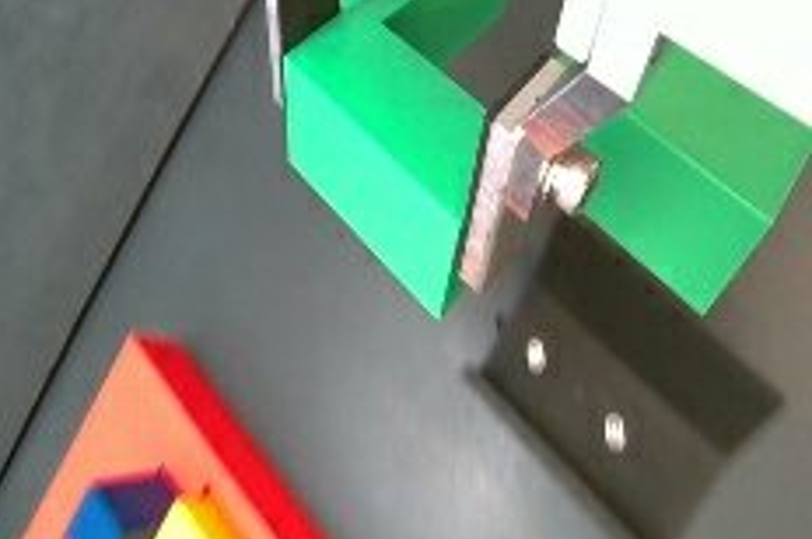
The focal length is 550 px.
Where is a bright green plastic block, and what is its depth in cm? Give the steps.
Position in the image: (379, 127)
Edges: (285, 65), (474, 98)
Apparent span = sqrt((474 - 285)^2 + (98 - 65)^2) = 192 px
Actual span ≈ 5.4 cm
Depth = focal length * actual span / apparent span = 550 * 5.4 / 192 = 15.5 cm
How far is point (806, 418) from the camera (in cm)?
27.3
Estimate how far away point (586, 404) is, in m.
0.30
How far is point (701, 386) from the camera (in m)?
0.27
